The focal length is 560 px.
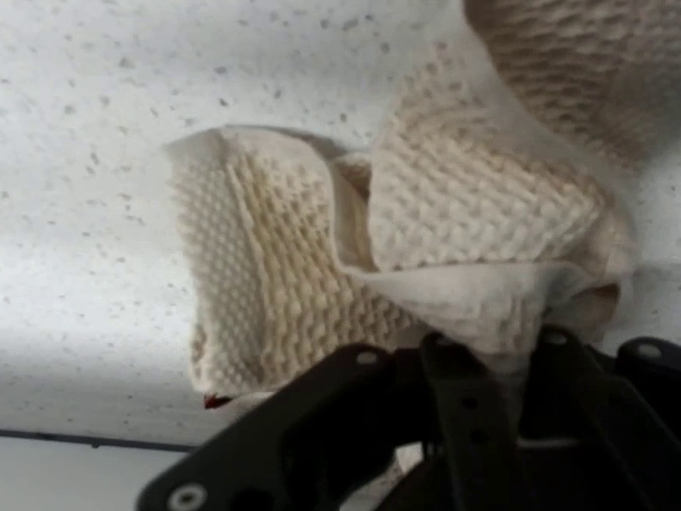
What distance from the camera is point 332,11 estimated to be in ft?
0.43

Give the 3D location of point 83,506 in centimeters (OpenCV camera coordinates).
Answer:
(-11.7, 11.4, 26.2)

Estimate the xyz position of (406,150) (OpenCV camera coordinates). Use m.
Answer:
(0.015, -0.024, 0.129)

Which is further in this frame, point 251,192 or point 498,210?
point 251,192

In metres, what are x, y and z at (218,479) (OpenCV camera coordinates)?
(-0.019, 0.034, 0.088)

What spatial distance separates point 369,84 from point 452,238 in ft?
0.15

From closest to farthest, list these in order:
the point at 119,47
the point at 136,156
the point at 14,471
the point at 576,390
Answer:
the point at 576,390 → the point at 119,47 → the point at 136,156 → the point at 14,471

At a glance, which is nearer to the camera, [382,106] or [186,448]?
[382,106]

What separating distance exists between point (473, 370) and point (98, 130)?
0.12 meters

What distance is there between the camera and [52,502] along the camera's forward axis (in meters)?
0.26

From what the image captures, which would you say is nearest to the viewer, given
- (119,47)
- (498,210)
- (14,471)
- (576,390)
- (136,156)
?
(576,390)

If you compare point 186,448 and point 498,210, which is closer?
point 498,210

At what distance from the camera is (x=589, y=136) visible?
0.13m

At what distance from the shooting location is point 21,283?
209 mm

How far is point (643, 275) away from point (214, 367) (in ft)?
0.45

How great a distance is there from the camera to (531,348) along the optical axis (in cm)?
12.5

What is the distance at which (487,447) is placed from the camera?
0.08 metres

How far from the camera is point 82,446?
0.926ft

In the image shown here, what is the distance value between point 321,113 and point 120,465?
8.38 inches

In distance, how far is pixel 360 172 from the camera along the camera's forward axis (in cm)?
15.3

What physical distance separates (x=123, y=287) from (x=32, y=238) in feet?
0.11

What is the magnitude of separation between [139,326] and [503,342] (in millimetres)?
148

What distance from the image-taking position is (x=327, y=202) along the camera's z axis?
0.502 ft
